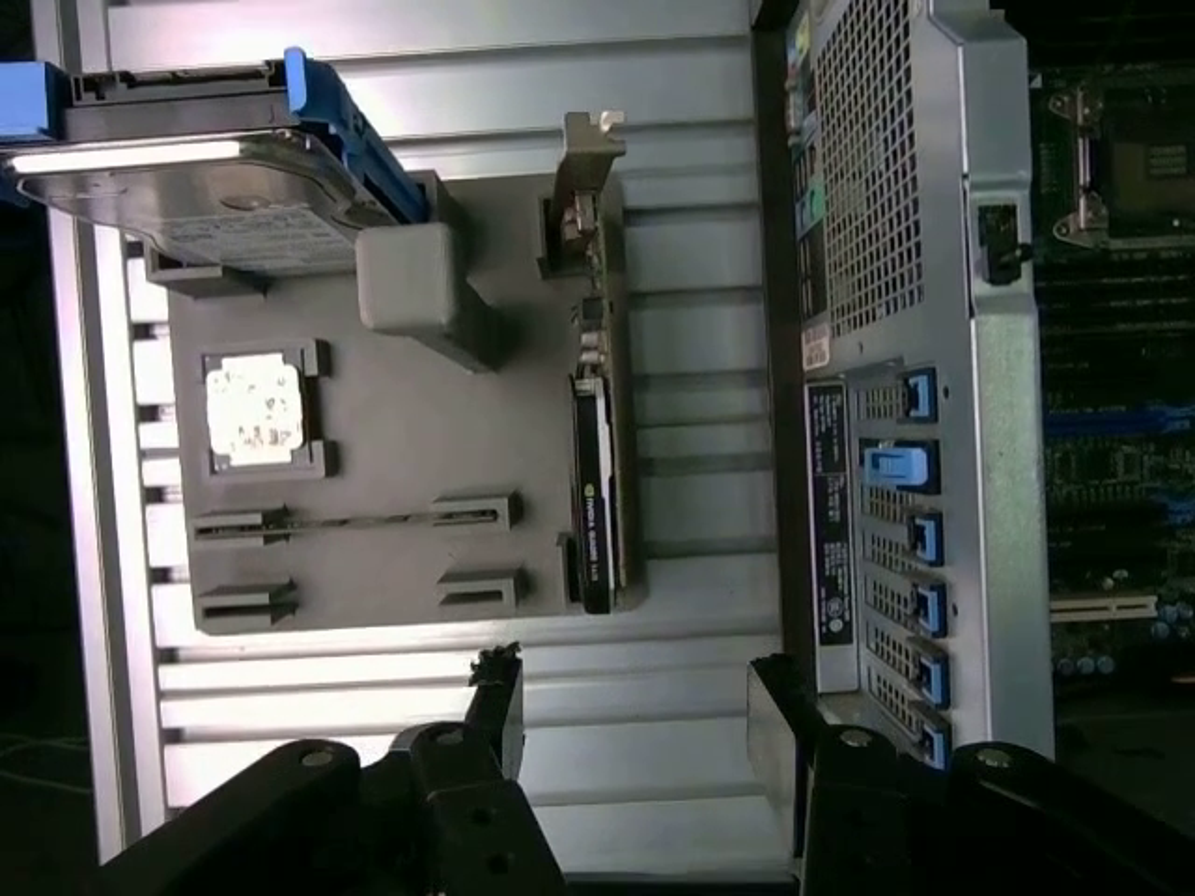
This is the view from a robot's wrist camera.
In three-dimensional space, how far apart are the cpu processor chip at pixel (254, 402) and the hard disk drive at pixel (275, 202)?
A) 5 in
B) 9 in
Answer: A
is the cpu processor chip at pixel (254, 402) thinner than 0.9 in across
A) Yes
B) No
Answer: B
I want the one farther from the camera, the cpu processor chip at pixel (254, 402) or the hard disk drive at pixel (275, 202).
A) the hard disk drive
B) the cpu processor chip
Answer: B
